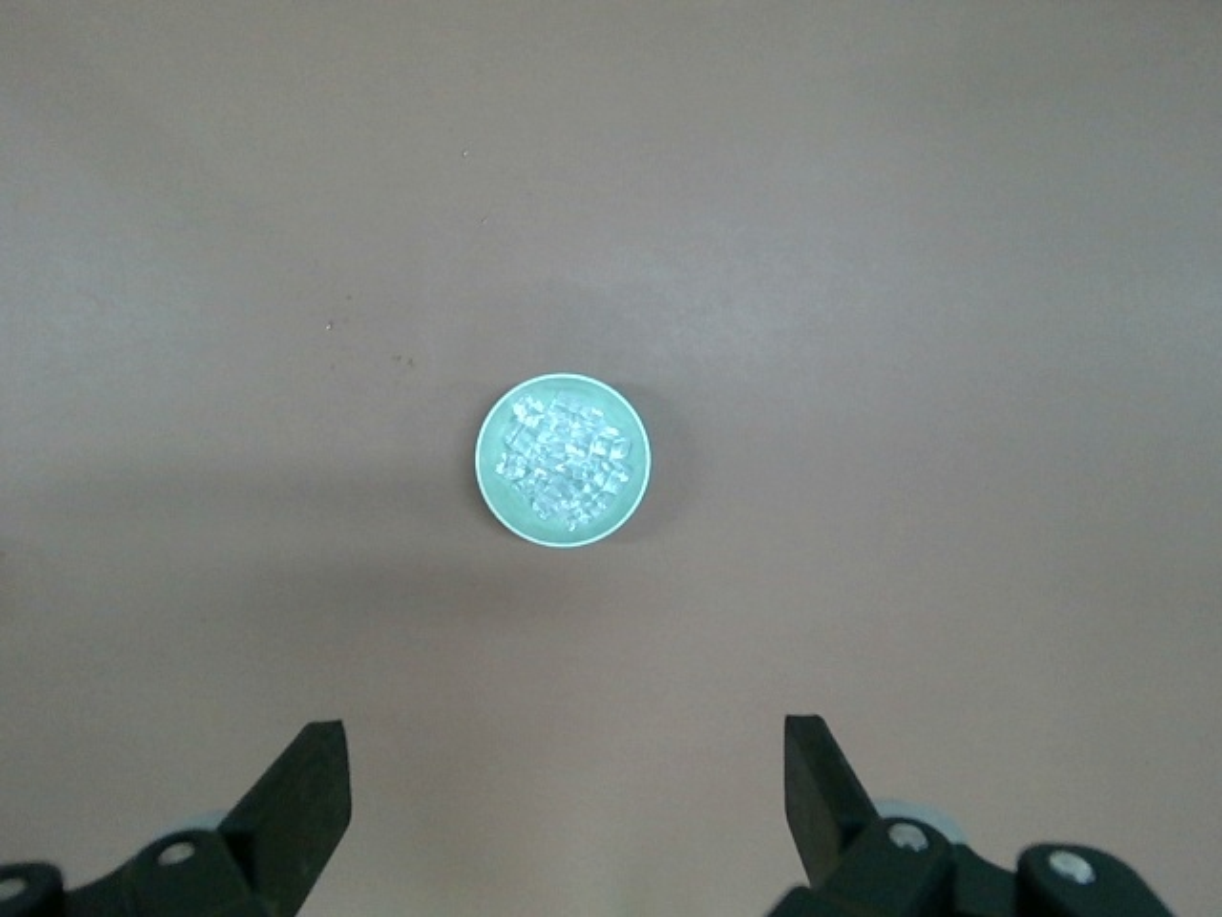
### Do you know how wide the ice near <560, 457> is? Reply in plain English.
The span of the ice near <560, 457> from edge to edge is 11.3 centimeters.

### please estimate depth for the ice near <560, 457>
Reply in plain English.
Seen from the camera, the ice near <560, 457> lies at a depth of 59.9 centimeters.

